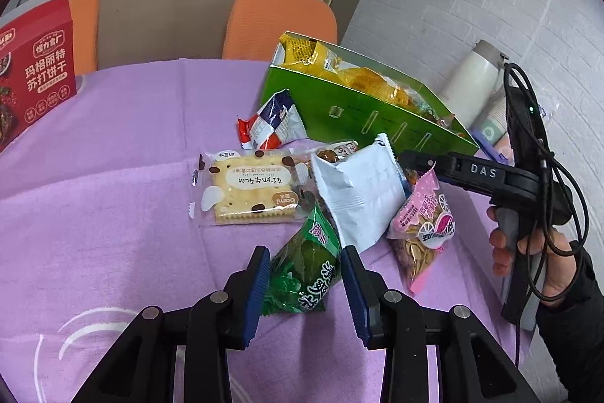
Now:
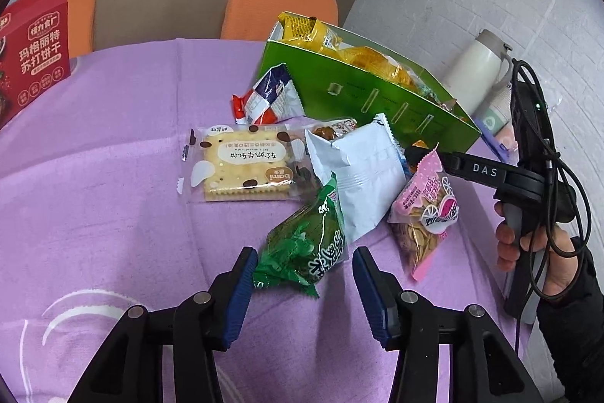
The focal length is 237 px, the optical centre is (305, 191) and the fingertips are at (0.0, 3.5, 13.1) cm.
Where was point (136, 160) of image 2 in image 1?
[147, 184]
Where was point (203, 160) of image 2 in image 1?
[212, 185]
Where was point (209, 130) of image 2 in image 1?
[217, 155]
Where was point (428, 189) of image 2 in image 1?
[424, 206]
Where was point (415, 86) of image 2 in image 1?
[413, 105]
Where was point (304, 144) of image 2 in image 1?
[308, 168]
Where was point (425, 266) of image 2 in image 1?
[422, 279]
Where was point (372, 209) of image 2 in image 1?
[372, 227]
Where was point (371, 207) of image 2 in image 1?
[371, 225]
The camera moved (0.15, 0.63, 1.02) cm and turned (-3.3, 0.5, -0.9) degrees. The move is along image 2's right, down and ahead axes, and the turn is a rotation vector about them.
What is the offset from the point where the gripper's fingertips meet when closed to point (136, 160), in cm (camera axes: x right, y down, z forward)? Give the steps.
Same point in image 1: (147, 184)
Lens distortion: too large to triangulate
Estimated depth ≈ 13.6 cm
Right of the camera ≈ -12.0 cm
Down from the camera ≈ -2.2 cm
From the fingertips = (right, down, depth) - fingertips = (-12.0, -2.2, 13.6) - (0.0, 3.5, 13.1) = (-12.0, -5.7, 0.5) cm
If I closed now, would that point be between the fingertips? no
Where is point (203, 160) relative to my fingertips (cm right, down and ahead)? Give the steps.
Same point in image 1: (212, 185)
Lens distortion: too large to triangulate
Estimated depth ≈ 14.6 cm
Right of the camera ≈ -6.8 cm
Down from the camera ≈ -2.1 cm
From the fingertips = (right, down, depth) - fingertips = (-6.8, -2.1, 14.6) - (0.0, 3.5, 13.1) = (-6.8, -5.6, 1.5) cm
If I closed now, would that point be between the fingertips? no
